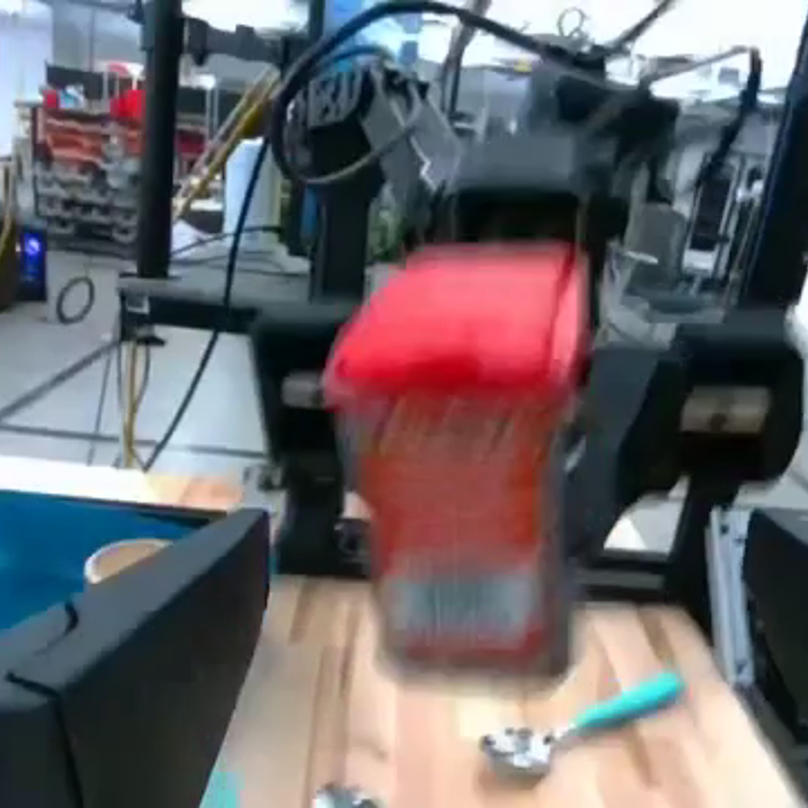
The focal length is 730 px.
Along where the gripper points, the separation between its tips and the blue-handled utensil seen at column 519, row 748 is 28.3 cm.
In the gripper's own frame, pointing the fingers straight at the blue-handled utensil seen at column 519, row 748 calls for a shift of 3.6 cm to the right and 32.3 cm down.
